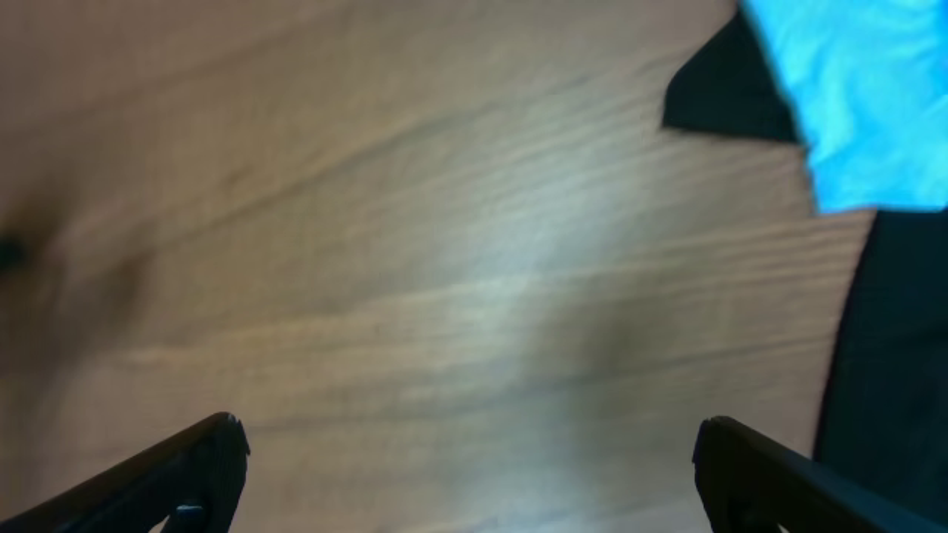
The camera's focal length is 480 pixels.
The blue fabric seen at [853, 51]: does the gripper go up or down in its camera picture to point straight at it? up
How far must the fingertips go to be at the black garment seen at [883, 419] (centimetres)? 30.3
How much approach distance remains between the fingertips and the blue fabric (centimetres)? 22.2
How far is the blue fabric laterally from where the fingertips are (centimetres)? Count right as positive. 21.4
